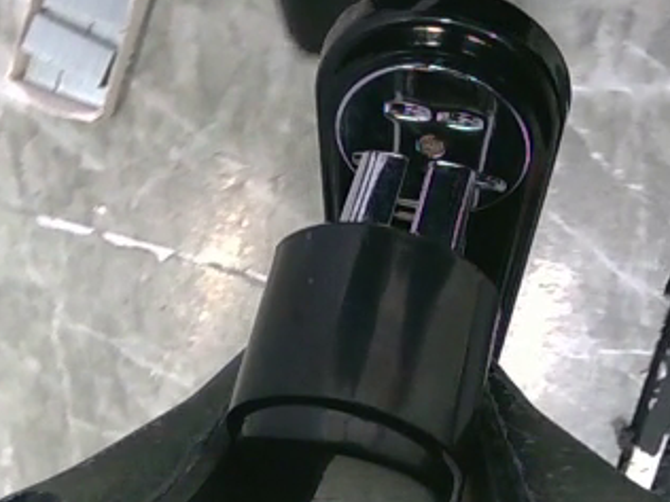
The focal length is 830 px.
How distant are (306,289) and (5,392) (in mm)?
232

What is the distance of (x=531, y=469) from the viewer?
8.6 centimetres

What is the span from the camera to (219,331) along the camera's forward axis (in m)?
0.287

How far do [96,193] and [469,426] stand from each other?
212mm

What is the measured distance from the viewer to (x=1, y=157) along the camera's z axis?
0.284m

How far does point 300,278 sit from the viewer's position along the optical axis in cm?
9.7

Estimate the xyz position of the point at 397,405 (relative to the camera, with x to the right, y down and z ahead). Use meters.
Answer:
(0.007, 0.016, 0.088)

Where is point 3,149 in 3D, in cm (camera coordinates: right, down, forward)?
(-10.9, -3.3, 28.3)

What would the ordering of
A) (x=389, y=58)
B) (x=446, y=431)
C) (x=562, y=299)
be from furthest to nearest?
1. (x=562, y=299)
2. (x=389, y=58)
3. (x=446, y=431)

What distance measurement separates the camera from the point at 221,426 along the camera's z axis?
0.334 ft

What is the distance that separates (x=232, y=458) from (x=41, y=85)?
21.0 cm

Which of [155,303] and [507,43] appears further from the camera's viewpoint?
[155,303]

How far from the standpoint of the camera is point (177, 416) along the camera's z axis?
0.107 metres

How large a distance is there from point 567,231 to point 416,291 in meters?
0.193

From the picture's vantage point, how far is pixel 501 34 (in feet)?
0.352

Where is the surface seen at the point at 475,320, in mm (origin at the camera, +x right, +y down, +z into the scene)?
(17, 8, 98)

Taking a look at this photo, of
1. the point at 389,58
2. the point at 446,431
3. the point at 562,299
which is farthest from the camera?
the point at 562,299

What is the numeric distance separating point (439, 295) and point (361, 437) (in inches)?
0.73

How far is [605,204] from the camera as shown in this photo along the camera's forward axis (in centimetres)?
27.0

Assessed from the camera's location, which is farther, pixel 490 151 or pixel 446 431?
pixel 490 151

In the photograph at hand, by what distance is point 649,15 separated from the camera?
26.1cm

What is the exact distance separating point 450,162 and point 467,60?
16 mm

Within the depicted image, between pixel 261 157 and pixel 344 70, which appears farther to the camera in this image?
pixel 261 157
